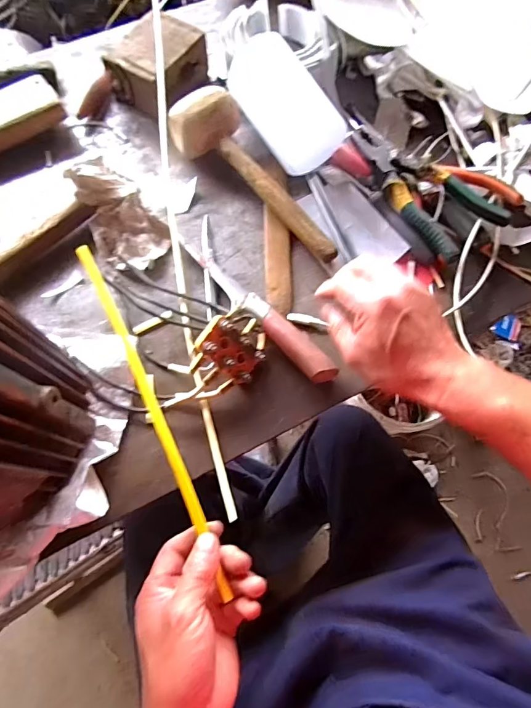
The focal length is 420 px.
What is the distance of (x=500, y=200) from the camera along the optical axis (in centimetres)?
47.1

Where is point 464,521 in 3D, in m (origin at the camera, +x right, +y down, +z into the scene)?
(0.458, 0.386, 0.970)

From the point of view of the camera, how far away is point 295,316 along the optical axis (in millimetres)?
444

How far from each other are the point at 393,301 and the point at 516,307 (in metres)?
1.006

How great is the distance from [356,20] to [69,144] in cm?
42.4

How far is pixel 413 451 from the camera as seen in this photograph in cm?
101.2

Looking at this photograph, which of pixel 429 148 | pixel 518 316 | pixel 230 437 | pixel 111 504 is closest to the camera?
pixel 111 504

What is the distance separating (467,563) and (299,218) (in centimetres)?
41.7

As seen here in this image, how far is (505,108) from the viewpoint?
1.598ft

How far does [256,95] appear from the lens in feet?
1.602

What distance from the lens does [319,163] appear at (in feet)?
1.653

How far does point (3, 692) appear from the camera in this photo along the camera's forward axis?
2.830 feet

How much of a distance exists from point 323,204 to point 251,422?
272 mm

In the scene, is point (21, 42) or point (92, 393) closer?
point (92, 393)

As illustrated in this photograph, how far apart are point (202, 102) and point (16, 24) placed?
121.8 centimetres

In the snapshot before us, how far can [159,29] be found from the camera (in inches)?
20.03

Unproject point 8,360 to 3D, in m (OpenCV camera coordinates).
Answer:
(-0.166, 0.004, 0.272)

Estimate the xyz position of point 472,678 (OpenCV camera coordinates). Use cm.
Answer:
(18.7, 29.3, 37.9)

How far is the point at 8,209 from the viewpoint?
19.35 inches

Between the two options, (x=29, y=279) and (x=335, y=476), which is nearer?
(x=29, y=279)

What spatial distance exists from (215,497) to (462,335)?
49.7cm

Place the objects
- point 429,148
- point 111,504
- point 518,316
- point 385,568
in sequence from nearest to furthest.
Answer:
point 111,504 < point 385,568 < point 429,148 < point 518,316

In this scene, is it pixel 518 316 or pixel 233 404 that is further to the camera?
pixel 518 316
